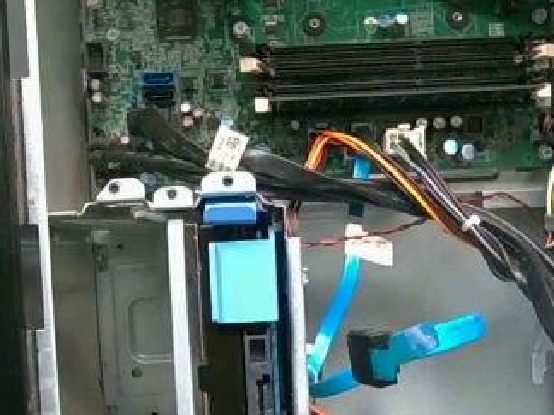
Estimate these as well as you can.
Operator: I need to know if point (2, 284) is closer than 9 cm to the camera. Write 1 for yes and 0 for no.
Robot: 0
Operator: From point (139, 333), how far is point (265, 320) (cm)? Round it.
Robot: 17 cm.
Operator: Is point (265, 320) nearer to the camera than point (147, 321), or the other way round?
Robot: Point (265, 320).
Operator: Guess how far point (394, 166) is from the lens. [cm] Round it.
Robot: 31 cm.
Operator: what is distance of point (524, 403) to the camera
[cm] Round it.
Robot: 37 cm.
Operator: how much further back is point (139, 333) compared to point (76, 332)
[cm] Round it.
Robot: 5 cm.
